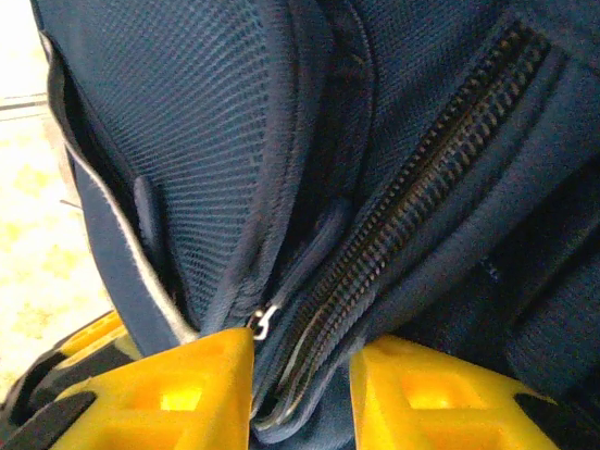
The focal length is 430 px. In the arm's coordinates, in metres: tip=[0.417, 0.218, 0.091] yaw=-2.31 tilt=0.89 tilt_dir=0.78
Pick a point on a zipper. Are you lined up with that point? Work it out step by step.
Zipper: pixel (485, 100)
Spot straight below the gripper: (303, 348)
Offset right in the image ≈ 0.022 m
Offset up in the image ≈ 0.056 m
Image right, in the arm's axes = (cos(yaw), sin(yaw)) = (cos(-2.31), sin(-2.31)) = (-0.674, -0.739)
Image up, in the arm's axes = (-sin(yaw), cos(yaw)) = (0.739, -0.674)
Move = offset right × image right + offset up × image up = 0.022 × (-0.674, -0.739) + 0.056 × (0.739, -0.674) = (0.027, -0.054) m
New position = tip + move = (0.417, 0.218) + (0.027, -0.054) = (0.444, 0.164) m
Distance to move = √(0.027² + (-0.054)²) = 0.060 m
Lined up (within 0.02 m)? 0.060 ≥ 0.02, so no
